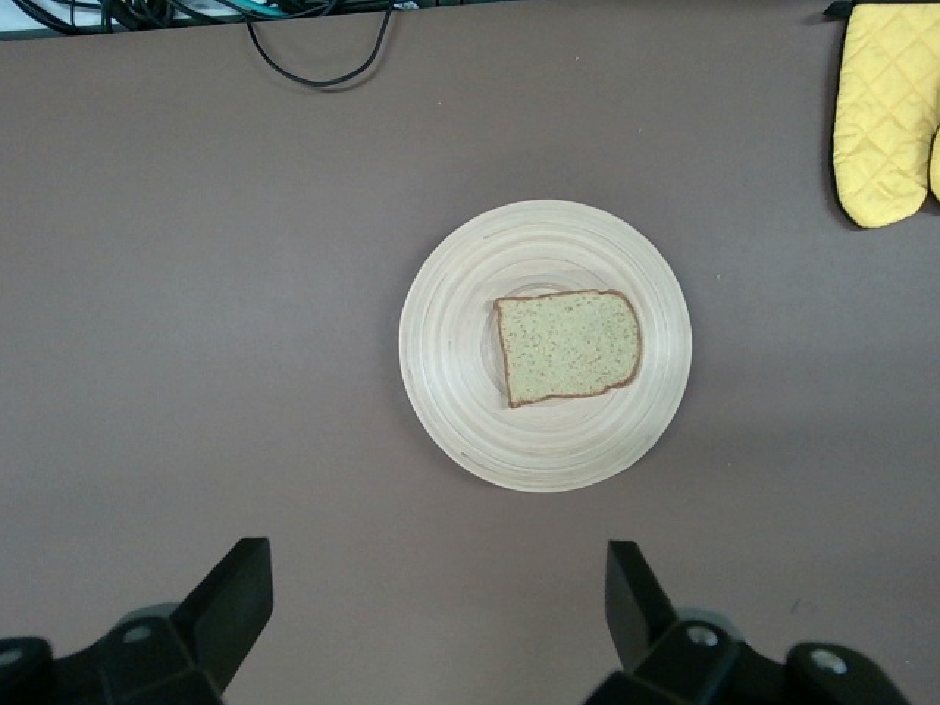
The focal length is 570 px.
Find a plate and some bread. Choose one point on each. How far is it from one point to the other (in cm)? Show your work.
Plate: pixel (530, 248), depth ~ 60.5 cm
Bread: pixel (573, 344), depth ~ 59.9 cm
Offset across the image ~ 11.1 cm
Depth offset = 60.5 - 59.9 = 0.6 cm
Straight-line distance = sqrt(offset across the image**2 + depth offset**2) = sqrt(11.1**2 + 0.6**2) = 11.1 cm
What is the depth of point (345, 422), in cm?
63.5
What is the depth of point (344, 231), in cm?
62.6
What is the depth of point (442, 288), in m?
0.604
